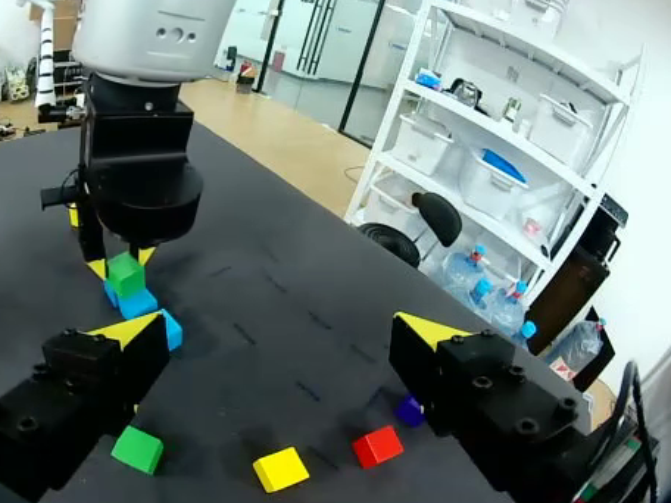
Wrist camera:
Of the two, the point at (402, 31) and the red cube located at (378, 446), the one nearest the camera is the red cube located at (378, 446).
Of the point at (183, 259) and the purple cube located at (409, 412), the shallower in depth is the purple cube located at (409, 412).
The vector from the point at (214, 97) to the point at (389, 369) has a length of 3.73 metres.
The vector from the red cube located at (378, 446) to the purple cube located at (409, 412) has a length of 0.06 metres.
